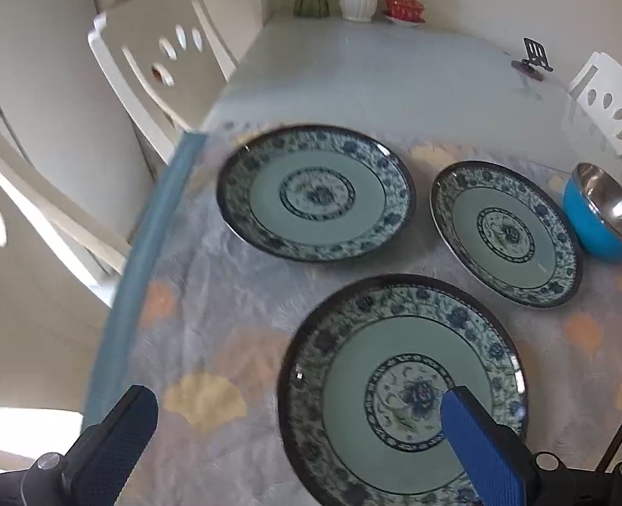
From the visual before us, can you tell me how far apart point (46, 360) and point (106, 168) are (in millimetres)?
878

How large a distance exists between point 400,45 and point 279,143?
47.7 cm

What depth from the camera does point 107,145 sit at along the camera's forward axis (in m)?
0.954

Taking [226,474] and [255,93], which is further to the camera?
[255,93]

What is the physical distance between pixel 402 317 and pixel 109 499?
20.8cm

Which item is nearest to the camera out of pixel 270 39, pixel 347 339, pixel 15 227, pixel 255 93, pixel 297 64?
pixel 347 339

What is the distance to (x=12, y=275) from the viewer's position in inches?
11.09

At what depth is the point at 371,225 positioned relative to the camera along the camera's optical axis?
0.922 ft

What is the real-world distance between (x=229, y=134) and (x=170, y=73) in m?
0.243

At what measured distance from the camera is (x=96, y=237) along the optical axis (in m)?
0.421

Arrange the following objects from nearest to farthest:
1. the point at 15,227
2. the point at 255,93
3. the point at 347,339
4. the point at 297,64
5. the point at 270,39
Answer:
the point at 347,339, the point at 15,227, the point at 255,93, the point at 297,64, the point at 270,39

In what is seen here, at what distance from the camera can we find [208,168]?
320 mm

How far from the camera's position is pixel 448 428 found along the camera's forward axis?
95mm

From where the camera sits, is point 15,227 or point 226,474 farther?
point 15,227

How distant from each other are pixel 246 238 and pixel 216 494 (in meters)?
0.181

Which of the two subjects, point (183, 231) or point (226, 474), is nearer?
point (226, 474)

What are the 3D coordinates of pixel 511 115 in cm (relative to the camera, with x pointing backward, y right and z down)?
(-46.1, 33.1, -23.7)

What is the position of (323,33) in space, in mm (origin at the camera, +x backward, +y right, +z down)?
(-617, 30, -470)

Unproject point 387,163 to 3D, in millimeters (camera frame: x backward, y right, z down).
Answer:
(-317, 74, -87)

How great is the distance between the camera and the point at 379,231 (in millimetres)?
273

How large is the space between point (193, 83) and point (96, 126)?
58.7 cm

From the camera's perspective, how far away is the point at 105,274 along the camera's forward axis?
1012 millimetres

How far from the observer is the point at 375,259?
265 millimetres
